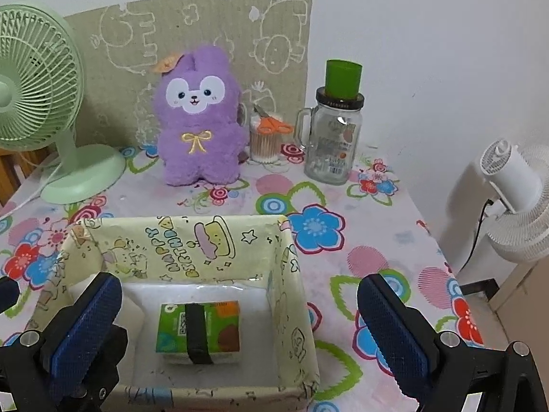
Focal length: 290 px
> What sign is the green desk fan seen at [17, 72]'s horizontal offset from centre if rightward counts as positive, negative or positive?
negative
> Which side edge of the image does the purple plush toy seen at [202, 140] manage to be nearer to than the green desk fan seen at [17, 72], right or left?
right
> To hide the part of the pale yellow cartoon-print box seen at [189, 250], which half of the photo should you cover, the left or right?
left
